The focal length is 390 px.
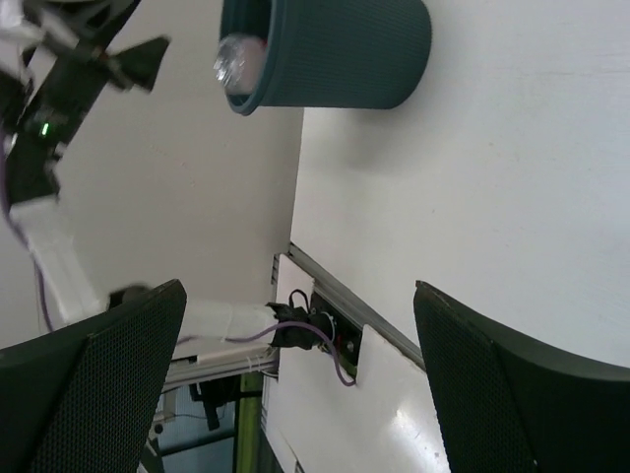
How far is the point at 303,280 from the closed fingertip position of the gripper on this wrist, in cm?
76.5

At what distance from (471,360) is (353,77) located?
475 millimetres

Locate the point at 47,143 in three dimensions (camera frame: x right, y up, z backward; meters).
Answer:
(-0.330, 0.122, -0.470)

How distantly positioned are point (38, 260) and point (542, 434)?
59.0 cm

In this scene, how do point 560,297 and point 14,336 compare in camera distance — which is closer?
point 560,297

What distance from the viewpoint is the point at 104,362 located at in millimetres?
93

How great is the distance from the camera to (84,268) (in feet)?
1.740

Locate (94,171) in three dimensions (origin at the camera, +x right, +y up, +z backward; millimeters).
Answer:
(-454, 145, -787)

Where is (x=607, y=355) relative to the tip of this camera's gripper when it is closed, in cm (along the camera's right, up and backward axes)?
(27.9, -8.8, -20.6)

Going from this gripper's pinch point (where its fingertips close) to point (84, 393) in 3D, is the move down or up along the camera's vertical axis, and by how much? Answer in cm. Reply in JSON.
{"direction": "down", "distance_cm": 1.7}

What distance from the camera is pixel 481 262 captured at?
477 millimetres

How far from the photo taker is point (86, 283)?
0.529 m

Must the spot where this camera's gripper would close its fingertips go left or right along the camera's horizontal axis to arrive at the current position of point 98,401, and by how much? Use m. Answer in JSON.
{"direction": "left", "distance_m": 0.045}

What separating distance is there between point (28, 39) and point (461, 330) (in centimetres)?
61.6

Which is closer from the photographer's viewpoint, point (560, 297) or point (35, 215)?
point (560, 297)

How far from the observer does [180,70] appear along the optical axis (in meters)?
0.808

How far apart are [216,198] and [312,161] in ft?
0.843

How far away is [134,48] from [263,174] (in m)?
0.474

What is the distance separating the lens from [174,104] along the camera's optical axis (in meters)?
0.823

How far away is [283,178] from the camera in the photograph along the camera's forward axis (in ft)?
3.303

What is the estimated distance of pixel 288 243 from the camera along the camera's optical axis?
3.522ft

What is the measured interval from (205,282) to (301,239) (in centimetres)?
28.1

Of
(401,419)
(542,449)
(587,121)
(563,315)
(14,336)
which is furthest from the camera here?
(14,336)

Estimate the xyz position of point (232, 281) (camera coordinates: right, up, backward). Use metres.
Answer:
(-0.220, -0.103, -1.029)

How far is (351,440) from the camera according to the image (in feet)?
2.462

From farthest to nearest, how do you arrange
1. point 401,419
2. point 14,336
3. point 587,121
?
point 14,336 → point 401,419 → point 587,121

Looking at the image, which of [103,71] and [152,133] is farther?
[152,133]
